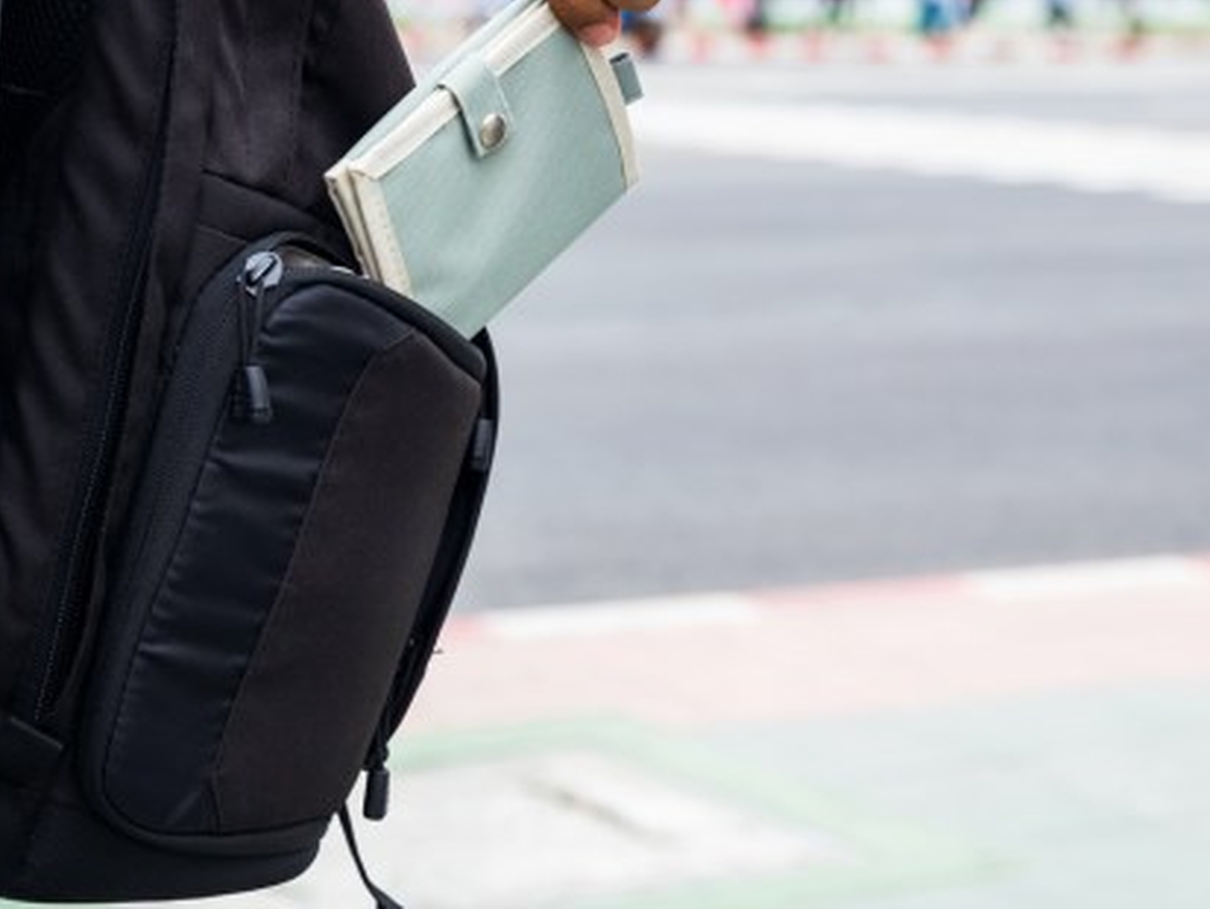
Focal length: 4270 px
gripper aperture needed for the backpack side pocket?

About 0.1 m.

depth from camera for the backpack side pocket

About 1.3 m.

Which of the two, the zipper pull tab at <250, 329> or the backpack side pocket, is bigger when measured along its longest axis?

The backpack side pocket.

